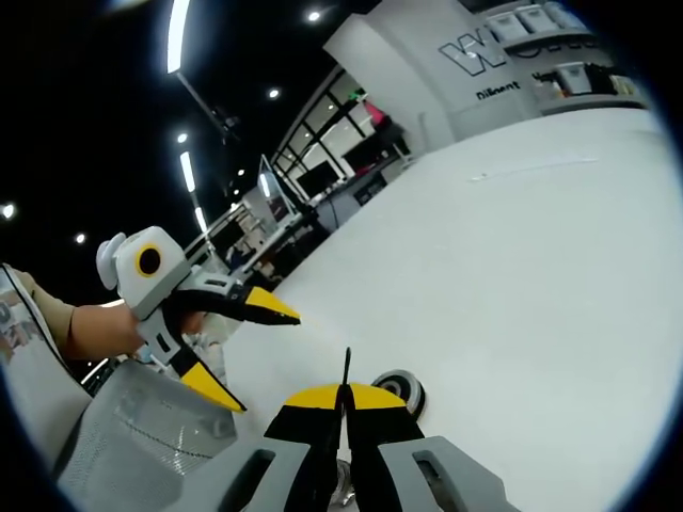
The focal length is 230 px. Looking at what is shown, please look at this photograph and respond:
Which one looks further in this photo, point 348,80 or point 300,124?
point 300,124

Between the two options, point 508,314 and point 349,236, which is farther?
point 349,236

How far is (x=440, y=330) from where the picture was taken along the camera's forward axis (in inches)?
6.99

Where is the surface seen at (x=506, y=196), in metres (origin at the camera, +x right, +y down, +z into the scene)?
(0.243, -0.111, 0.261)

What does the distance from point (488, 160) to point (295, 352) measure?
58.2cm

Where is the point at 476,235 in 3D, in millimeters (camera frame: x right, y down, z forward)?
(165, -45, 245)

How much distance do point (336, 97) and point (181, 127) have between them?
2083mm

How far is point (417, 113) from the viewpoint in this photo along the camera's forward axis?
5.148 ft

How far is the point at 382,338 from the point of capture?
215mm

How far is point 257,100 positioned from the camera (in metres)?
2.226

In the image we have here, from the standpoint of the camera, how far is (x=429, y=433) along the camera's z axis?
11.0cm

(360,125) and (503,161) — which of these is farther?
(360,125)

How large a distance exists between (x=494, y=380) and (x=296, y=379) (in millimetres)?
209

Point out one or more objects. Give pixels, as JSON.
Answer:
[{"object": "thin black ring", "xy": [346, 368]}]

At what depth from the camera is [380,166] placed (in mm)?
1932

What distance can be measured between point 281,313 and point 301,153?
13.442ft

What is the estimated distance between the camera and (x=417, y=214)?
0.414 metres

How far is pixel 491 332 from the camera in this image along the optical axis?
140 millimetres
